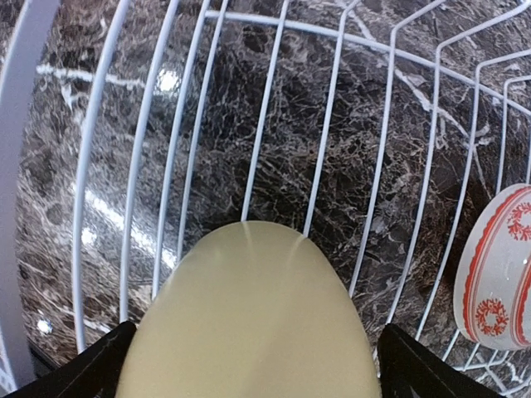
(1) pointing at the red-patterned bowl @ (493, 281): required horizontal and vertical move
Answer in mm. Answer in a sentence.
Solution: The in-plane displacement between the gripper axis and the red-patterned bowl @ (493, 281) amounts to 123 millimeters right and 1 millimeter up.
(2) How far should the end effector advance along its axis to be level with the red-patterned bowl @ (493, 281)? Answer in mm. Answer in a sentence.
Solution: The forward distance from the fingertips along the tool axis to the red-patterned bowl @ (493, 281) is 19 millimeters.
